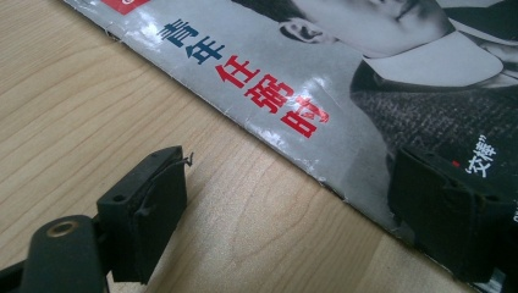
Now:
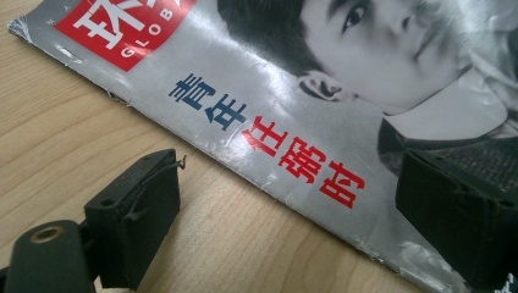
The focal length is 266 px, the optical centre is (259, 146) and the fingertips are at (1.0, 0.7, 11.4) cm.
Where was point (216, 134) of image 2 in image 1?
[192, 67]
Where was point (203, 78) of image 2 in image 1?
[189, 23]
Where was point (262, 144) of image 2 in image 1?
[232, 78]
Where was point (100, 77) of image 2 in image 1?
[101, 18]
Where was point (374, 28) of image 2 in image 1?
out of view
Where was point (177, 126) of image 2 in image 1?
[158, 59]
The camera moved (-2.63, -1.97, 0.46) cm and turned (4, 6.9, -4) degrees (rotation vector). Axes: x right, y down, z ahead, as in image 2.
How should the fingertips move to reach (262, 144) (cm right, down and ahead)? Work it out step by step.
Same point in image 1: (232, 78)
Lens distortion: small
Without the rotation = (232, 78) rotated by (-4, -6.9, 4) degrees = (204, 94)
Shift in x = 204 - 262 = -58 px
Pixels from centre = 204 - 259 = -55 px
Depth = (focal length * move right - pixels from centre * move ahead) / shift = (266 * (-2.63) - (-55) * 0.46) / (-58) = (-699.58 - (-25.3)) / (-58) = -674.28 / (-58) = 11.6 cm
Right of the camera = (x - centre x) * depth / focal length = (262 - 259) * 11.6 / 266 = 0.1 cm
Down from the camera = (y - centre y) * depth / focal length = (144 - 146) * 11.6 / 266 = -0.1 cm
From the fingertips = (right, down, depth) - fingertips = (0.1, -0.1, 11.6) - (1.0, 0.7, 11.4) = (-0.9, -0.8, 0.2) cm
Is that point where the fingertips would close? yes
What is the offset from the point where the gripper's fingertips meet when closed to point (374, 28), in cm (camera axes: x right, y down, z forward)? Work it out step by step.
Same point in image 1: out of view, so can't triangulate
Depth by eye ~ 14.9 cm
Right of the camera = (x - centre x) * depth / focal length = (374 - 259) * 14.9 / 266 = 6.4 cm
Down from the camera = (y - centre y) * depth / focal length = (28 - 146) * 14.9 / 266 = -6.6 cm
From the fingertips = (right, down, depth) - fingertips = (6.4, -6.6, 14.9) - (1.0, 0.7, 11.4) = (5.4, -7.3, 3.5) cm
Is that point where the fingertips would close? no
